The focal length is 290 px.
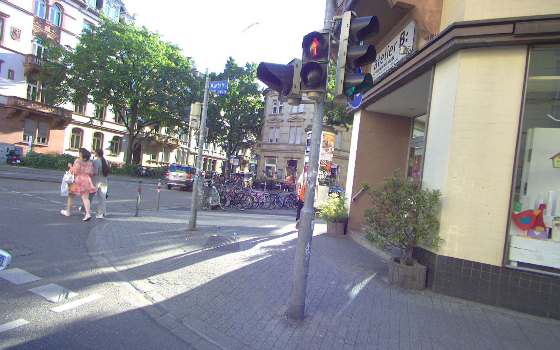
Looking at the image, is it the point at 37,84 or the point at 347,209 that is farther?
the point at 37,84

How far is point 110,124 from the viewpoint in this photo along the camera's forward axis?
35417 millimetres

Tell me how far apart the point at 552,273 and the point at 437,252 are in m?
1.26

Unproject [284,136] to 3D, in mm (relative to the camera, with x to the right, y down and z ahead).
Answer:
(446, -5486, 35590)

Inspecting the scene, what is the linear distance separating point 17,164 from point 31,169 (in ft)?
3.14

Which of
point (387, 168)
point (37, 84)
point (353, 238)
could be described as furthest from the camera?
point (37, 84)

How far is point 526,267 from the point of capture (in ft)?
12.3

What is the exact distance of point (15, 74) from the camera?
86.7ft

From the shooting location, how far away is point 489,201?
12.3 feet

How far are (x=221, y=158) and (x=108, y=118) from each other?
2467 cm

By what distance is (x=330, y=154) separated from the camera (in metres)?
14.0

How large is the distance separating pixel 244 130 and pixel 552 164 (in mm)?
42782

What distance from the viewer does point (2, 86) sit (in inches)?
1010

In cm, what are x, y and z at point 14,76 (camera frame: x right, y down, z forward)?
(-2446, -936, 2634)

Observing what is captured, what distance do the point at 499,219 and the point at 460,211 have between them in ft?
1.43

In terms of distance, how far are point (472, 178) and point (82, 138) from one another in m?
38.5

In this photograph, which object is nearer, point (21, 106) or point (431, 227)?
point (431, 227)

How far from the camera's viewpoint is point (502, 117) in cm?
371

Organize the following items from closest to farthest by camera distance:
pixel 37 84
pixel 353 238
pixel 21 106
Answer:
pixel 353 238 → pixel 21 106 → pixel 37 84

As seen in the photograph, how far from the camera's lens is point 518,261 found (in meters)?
3.61

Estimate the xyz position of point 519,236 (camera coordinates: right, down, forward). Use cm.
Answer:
(309, 67, 373)

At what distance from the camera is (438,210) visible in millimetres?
4033

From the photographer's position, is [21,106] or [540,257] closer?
[540,257]
